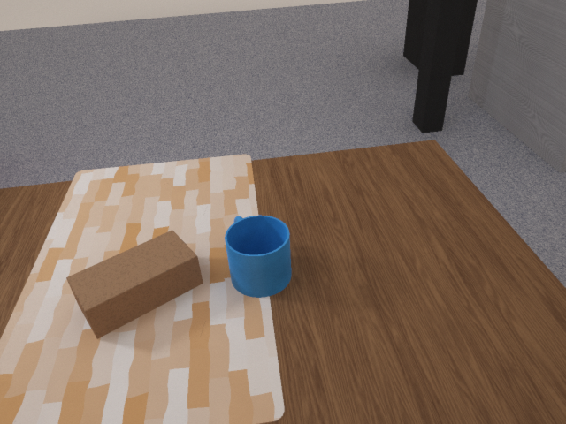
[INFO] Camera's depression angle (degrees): 36
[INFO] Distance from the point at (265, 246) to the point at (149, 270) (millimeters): 179
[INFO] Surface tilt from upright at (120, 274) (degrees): 90
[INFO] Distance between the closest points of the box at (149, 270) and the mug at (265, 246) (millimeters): 41
